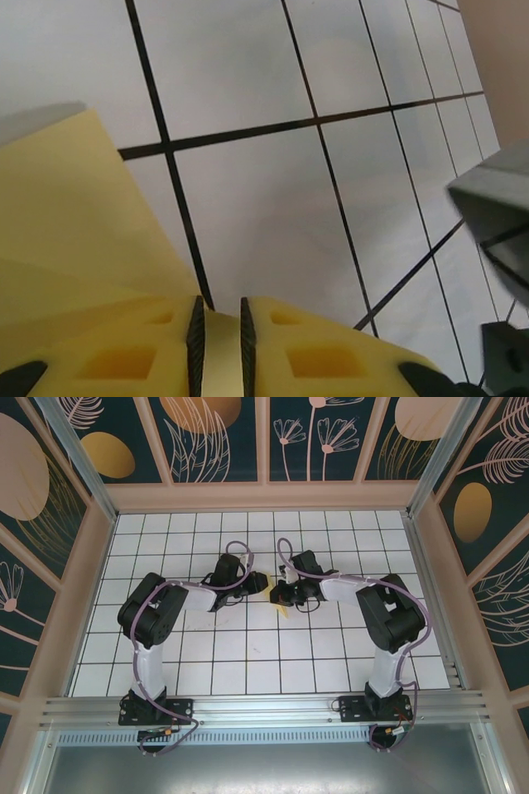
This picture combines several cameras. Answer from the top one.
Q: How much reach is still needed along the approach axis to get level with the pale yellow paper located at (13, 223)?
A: Looks like 1.8 cm.
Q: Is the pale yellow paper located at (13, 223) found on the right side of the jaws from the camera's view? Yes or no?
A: No
